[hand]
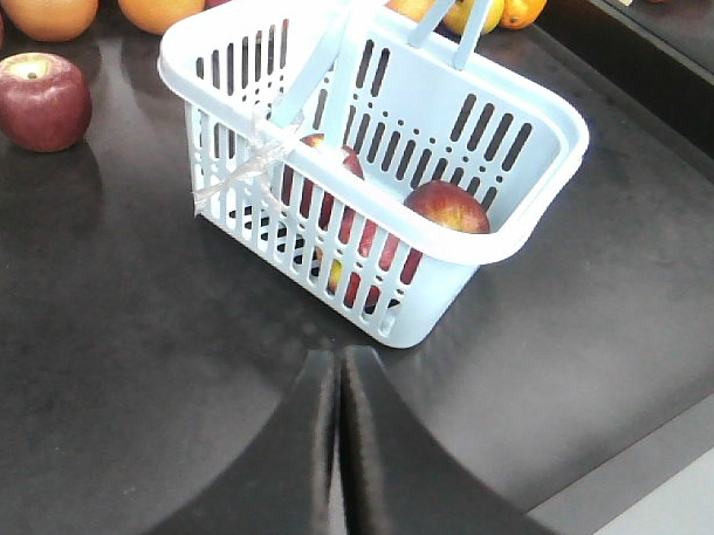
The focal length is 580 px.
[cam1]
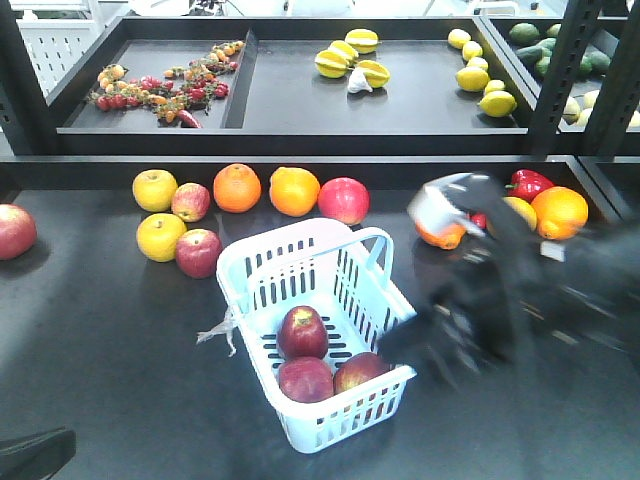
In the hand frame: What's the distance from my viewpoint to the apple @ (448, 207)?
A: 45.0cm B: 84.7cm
A

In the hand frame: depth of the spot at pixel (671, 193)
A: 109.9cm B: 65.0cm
B

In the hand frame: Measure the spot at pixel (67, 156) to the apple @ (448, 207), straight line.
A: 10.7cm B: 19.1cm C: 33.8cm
C

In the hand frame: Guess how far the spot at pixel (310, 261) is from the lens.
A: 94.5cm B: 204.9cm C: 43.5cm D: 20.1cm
C

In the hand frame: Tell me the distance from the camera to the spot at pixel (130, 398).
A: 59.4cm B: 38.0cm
B

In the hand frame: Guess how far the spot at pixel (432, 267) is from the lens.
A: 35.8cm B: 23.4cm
A

